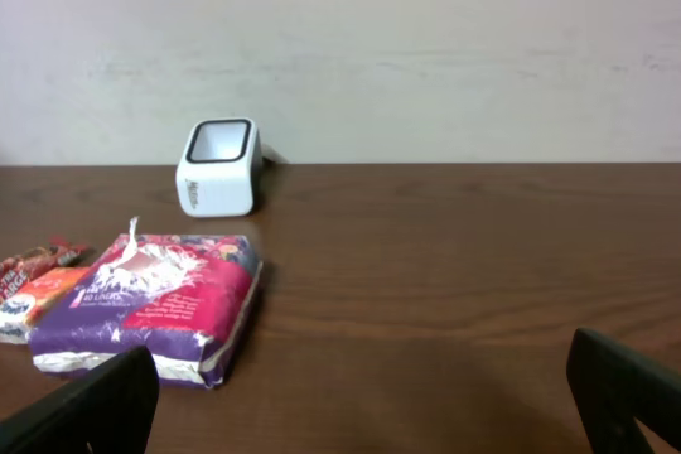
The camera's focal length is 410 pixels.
Query: How far must the jaws travel forward to reach the level of the packet at x=15, y=317? Report lengths in cm.
Result: 18.2
Query: How far is the packet at x=15, y=317 laterally from where the fingertips are? Report lengths in cm.
Result: left: 26.1
